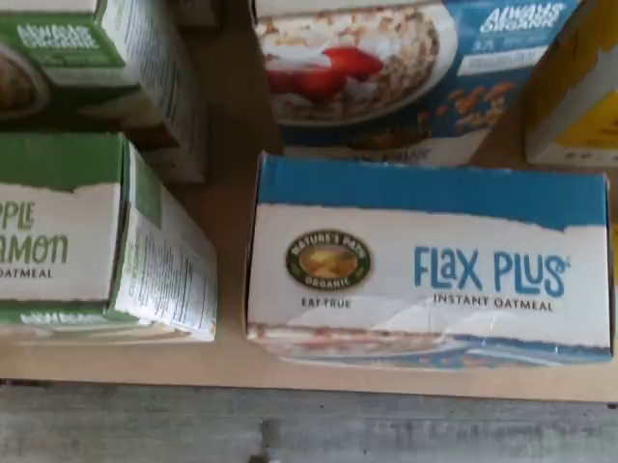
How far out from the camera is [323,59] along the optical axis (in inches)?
9.79

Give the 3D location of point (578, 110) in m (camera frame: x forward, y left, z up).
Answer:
(0.341, -0.152, 0.077)

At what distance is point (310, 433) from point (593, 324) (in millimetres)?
310

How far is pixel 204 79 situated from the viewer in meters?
0.433

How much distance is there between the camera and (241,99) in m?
0.428

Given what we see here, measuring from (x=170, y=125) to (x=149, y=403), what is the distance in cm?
25.0

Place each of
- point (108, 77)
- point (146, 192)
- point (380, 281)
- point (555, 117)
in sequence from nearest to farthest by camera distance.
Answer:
point (380, 281)
point (146, 192)
point (108, 77)
point (555, 117)

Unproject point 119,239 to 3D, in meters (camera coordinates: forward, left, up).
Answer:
(0.205, 0.069, 0.001)

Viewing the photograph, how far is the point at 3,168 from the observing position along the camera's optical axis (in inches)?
8.23

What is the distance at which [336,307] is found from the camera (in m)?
0.195

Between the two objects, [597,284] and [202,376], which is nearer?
[597,284]

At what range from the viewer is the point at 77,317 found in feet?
0.661

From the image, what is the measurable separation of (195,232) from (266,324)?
5.69 inches

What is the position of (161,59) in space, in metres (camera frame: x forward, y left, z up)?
(0.300, 0.080, 0.094)

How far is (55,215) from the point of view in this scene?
20.5 cm

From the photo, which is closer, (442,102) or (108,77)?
(108,77)

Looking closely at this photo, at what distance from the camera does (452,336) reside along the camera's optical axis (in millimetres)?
194

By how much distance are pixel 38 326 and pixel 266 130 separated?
24.2cm

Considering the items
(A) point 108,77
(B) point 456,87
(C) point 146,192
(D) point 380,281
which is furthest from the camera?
(B) point 456,87

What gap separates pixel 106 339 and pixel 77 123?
111mm

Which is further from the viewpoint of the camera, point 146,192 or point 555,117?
point 555,117

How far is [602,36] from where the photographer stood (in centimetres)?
31.1

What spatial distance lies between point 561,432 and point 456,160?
0.240m
